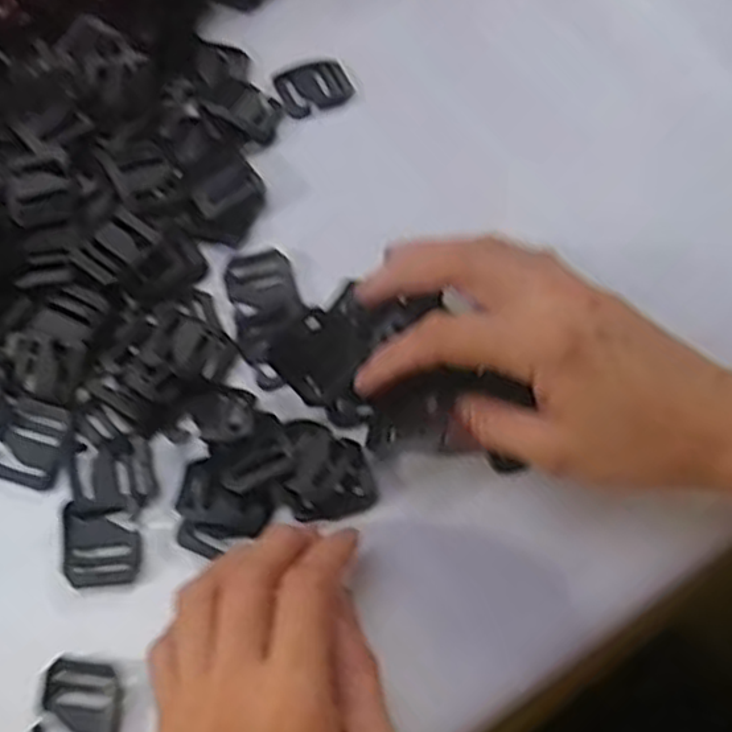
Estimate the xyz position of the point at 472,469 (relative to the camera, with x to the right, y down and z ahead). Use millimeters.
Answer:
(42, 41, 342)

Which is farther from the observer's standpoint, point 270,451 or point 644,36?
point 644,36

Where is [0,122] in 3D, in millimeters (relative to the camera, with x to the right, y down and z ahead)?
(-163, -109, 379)

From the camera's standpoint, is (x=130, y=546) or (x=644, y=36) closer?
(x=130, y=546)

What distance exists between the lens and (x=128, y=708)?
0.293 meters

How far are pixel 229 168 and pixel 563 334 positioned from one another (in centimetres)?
17.6

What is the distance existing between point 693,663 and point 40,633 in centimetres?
30.8

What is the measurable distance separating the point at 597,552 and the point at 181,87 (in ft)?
0.921

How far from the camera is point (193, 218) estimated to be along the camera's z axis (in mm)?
383

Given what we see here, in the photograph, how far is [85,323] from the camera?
346 millimetres

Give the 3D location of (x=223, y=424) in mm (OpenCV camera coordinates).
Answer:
(-56, 23, 336)

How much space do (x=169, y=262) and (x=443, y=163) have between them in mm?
143

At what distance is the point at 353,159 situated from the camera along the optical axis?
1.363ft

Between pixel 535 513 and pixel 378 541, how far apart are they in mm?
62

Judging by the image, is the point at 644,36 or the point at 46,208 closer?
the point at 46,208

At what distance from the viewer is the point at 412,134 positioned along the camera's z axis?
429mm

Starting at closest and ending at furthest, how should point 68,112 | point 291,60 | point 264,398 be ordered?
point 264,398, point 68,112, point 291,60

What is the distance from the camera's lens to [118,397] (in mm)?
338

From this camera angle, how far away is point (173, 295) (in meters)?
0.365

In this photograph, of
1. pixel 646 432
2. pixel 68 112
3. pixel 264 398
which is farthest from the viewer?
pixel 68 112

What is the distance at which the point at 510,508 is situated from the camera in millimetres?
335

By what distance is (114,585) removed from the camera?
0.311 meters

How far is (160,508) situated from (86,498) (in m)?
0.029
